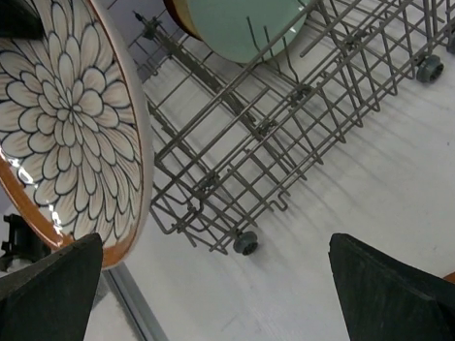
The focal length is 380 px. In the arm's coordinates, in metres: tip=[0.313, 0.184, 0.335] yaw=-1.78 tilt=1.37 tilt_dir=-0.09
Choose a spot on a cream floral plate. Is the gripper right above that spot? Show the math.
Cream floral plate: pixel (55, 105)
Spot straight below the gripper: (372, 334)
Offset right in the picture ≈ -0.131 m
Offset up in the picture ≈ 0.126 m
Picture right, in the arm's axes = (cos(yaw), sin(yaw)) = (cos(-1.78), sin(-1.78)) = (-0.208, -0.978)
Picture up, in the arm's axes = (-sin(yaw), cos(yaw)) = (0.978, -0.208)
Move = offset right × picture right + offset up × picture up = -0.131 × (-0.208, -0.978) + 0.126 × (0.978, -0.208) = (0.150, 0.102) m
Target = tip + move = (0.313, 0.184) + (0.150, 0.102) = (0.463, 0.286) m
Length of the move = √(0.150² + 0.102²) = 0.181 m
Lined up (within 0.02 m)? 0.181 ≥ 0.02, so no
